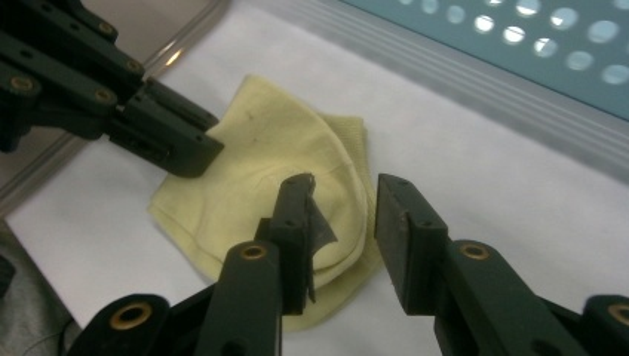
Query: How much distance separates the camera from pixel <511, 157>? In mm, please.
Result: 151 mm
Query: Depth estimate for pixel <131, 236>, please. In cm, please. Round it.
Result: 16 cm
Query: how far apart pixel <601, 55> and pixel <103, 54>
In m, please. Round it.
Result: 0.21 m
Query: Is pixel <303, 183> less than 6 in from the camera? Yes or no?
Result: yes
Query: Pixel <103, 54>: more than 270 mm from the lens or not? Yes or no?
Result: no
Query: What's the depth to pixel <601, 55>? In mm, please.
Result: 135 mm
